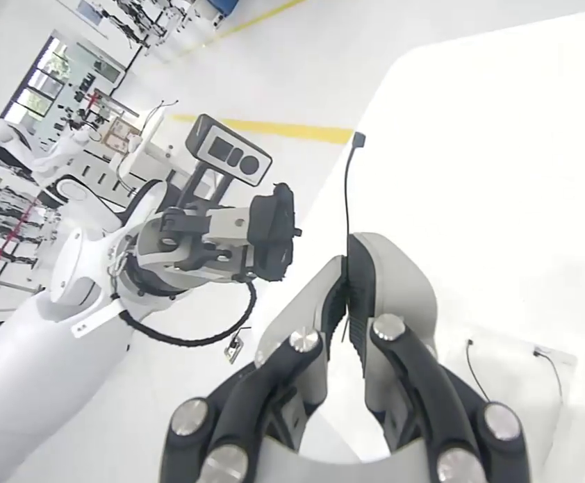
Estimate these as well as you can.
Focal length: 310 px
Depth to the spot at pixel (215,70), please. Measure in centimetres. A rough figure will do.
439

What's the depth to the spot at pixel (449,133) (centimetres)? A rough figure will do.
41

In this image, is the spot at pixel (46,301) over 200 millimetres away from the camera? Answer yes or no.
yes

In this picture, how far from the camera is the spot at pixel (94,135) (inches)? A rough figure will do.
102

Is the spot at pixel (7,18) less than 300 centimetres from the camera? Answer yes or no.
no

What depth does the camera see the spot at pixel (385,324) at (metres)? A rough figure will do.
0.08

